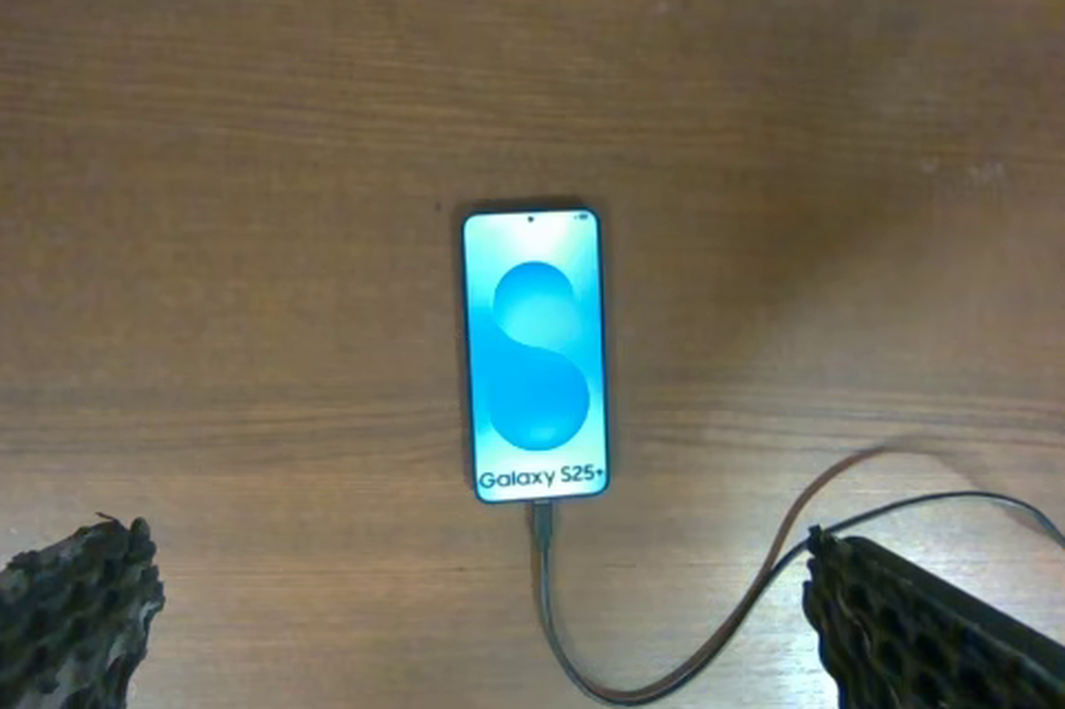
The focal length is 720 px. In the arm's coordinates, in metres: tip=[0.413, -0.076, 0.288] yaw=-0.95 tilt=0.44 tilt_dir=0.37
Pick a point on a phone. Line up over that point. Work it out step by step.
Phone: at (531, 250)
Spot straight below the gripper: (428, 360)
Offset right in the image ≈ 0.054 m
Offset up in the image ≈ 0.060 m
Image right, in the arm's axes = (cos(yaw), sin(yaw)) = (cos(-0.95), sin(-0.95)) = (0.582, -0.813)
Image up, in the arm's axes = (-sin(yaw), cos(yaw)) = (0.813, 0.582)
Move = offset right · image right + offset up · image up = 0.054 · (0.582, -0.813) + 0.060 · (0.813, 0.582) = (0.080, -0.009) m
New position = tip + move = (0.413, -0.076) + (0.080, -0.009) = (0.493, -0.085) m
Distance to move = √(0.080² + (-0.009)²) = 0.081 m
Lined up already (within 0.02 m)? 0.081 ≥ 0.02, so no
